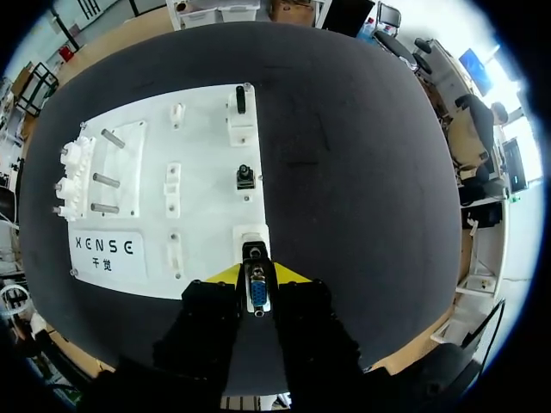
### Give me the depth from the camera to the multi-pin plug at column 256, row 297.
9.2 cm

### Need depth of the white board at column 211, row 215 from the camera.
17.6 cm

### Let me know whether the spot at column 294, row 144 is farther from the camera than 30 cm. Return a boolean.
false

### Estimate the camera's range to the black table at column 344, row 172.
20.6 cm

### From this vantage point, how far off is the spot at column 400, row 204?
21.2 cm

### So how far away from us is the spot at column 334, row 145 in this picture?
20.9 cm

